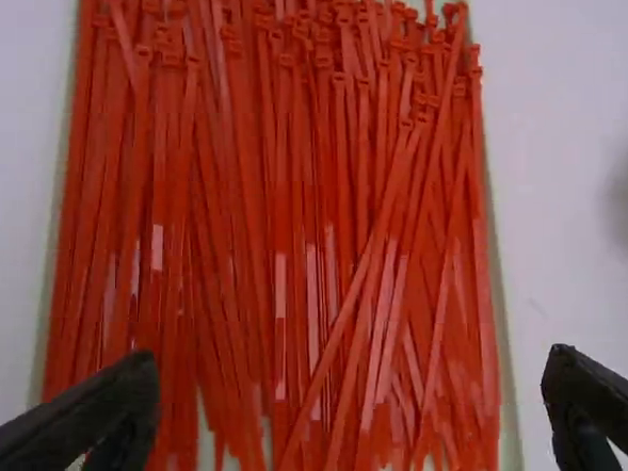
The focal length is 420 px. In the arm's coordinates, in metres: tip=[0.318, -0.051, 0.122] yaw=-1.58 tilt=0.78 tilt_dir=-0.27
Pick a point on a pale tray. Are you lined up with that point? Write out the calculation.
Pale tray: at (495, 278)
Spot straight below the gripper: (287, 354)
Error right in the image: about 0.140 m
Error up in the image: about 0.047 m
Image right, in the arm's axes = (cos(yaw), sin(yaw)) = (cos(-1.58), sin(-1.58)) = (-0.009, -1.000)
Image up, in the arm's axes = (-sin(yaw), cos(yaw)) = (1.000, -0.009)
Move = error right * image right + error up * image up = 0.140 * (-0.009, -1.000) + 0.047 * (1.000, -0.009) = (0.046, -0.140) m
Goal = tip + move = (0.318, -0.051) + (0.046, -0.140) = (0.364, -0.191) m
Length of the move = sqrt(0.046^2 + (-0.140)^2) = 0.147 m
Lined up (within 0.02 m)? 0.147 >= 0.02, so no
